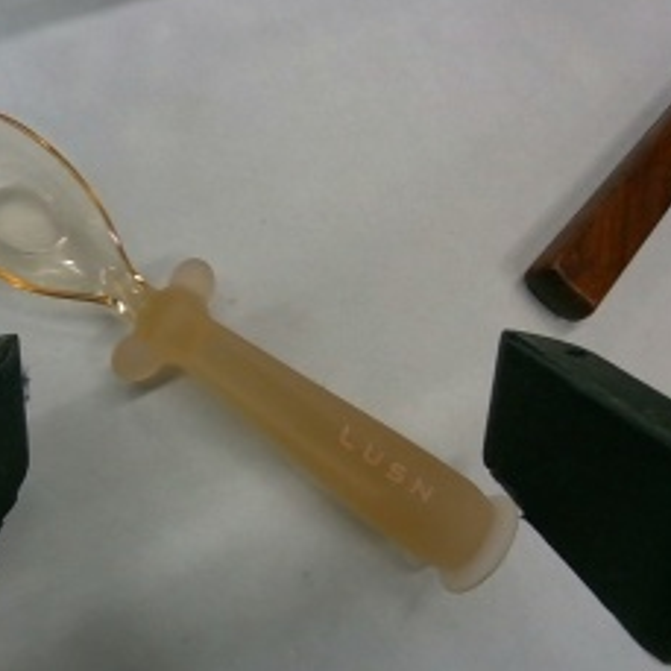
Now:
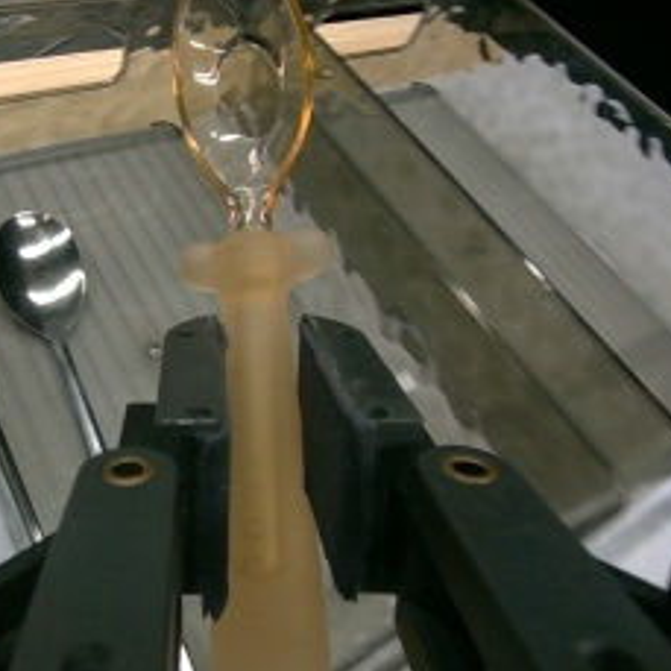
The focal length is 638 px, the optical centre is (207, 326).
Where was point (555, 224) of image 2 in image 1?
out of view
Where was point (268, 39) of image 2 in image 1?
moved
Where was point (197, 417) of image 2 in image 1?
on the gripper
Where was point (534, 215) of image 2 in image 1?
out of view
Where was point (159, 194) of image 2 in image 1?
out of view
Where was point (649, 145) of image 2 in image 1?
out of view
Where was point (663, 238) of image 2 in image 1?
out of view
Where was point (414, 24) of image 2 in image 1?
out of view
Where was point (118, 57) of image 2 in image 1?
out of view
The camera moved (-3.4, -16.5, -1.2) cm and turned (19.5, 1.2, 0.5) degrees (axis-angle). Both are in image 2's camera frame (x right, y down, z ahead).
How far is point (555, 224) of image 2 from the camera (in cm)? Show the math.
Same point in image 1: out of view, so can't triangulate
Estimated depth ≈ 36.5 cm
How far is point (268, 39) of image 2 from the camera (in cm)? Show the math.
Same point in image 1: it moved, so can't triangulate
Estimated depth ≈ 12.1 cm
